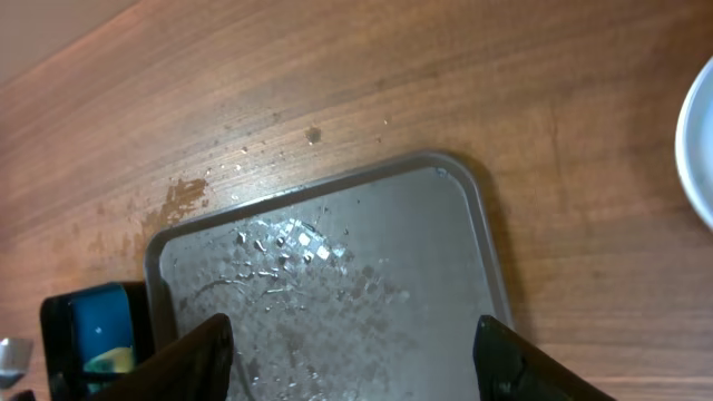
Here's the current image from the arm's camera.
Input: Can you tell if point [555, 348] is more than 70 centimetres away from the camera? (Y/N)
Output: N
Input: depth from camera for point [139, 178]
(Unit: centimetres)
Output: Point [139, 178] sits about 47.3 centimetres away.
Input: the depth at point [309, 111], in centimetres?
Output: 37.5 centimetres.
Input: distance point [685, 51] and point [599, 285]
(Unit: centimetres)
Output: Close to 18.0 centimetres.
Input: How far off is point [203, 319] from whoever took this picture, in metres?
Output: It's roughly 0.421 metres from the lens.
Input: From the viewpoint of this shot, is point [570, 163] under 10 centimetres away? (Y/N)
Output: N
